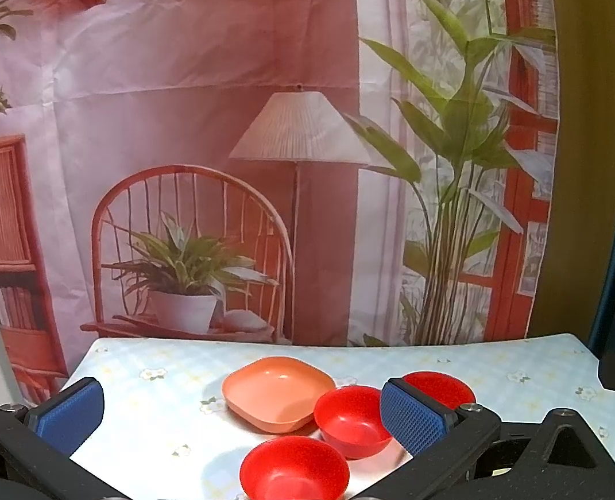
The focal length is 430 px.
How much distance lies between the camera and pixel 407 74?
64.8 cm

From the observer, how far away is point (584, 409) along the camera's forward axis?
1.748 ft

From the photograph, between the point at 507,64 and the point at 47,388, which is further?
the point at 47,388

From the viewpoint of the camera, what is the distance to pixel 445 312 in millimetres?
769

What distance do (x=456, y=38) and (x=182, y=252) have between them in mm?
618

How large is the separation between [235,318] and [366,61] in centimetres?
52.2

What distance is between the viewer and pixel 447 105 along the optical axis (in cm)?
65.8

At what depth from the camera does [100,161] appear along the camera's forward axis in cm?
70.5

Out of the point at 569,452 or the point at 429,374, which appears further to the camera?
the point at 429,374

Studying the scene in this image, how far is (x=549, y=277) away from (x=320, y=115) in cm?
52.4

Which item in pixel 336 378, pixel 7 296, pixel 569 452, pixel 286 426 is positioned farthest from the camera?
pixel 7 296

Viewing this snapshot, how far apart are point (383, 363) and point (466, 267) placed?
0.231 m

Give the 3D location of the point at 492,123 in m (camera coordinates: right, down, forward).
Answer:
(0.319, -0.214, 0.657)

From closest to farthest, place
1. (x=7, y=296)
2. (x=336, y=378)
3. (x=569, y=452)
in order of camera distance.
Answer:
(x=569, y=452) < (x=336, y=378) < (x=7, y=296)

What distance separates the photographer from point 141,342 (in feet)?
2.385

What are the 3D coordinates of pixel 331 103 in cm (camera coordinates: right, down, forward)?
(4.3, -23.8, 67.0)

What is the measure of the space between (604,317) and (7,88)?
1.322 metres

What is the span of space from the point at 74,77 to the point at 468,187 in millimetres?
721

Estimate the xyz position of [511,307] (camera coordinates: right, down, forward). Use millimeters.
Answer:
(397, 104, 754)

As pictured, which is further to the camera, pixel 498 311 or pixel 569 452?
pixel 498 311

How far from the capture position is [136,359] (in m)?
0.678

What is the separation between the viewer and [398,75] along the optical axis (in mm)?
650

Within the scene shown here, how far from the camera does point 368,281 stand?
0.773m
